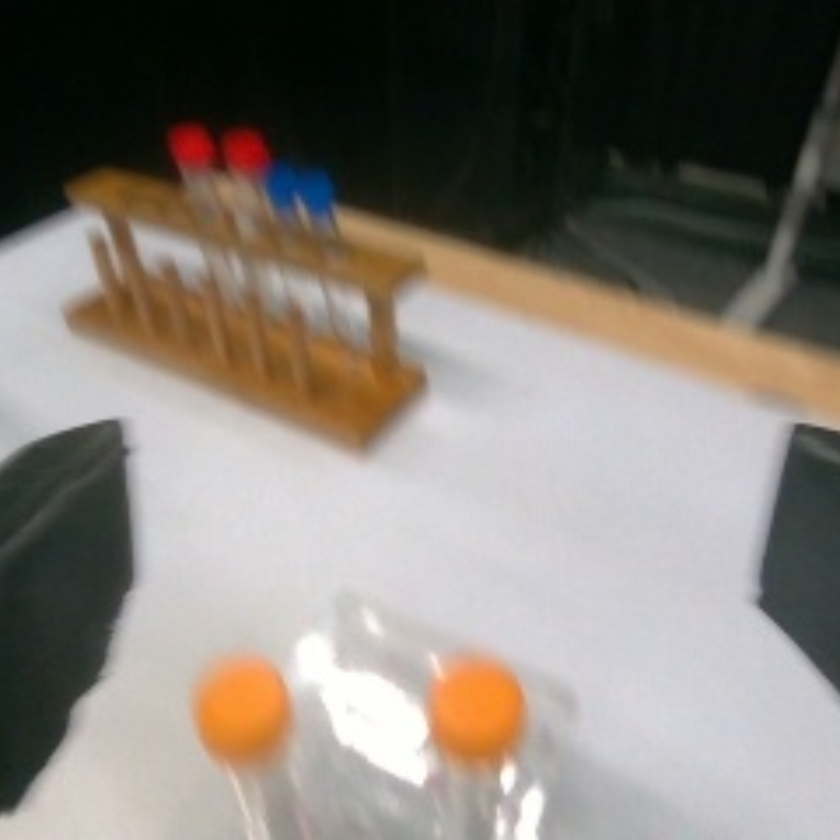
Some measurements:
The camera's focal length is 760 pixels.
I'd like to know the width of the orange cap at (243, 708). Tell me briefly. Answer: 20 millimetres or so.
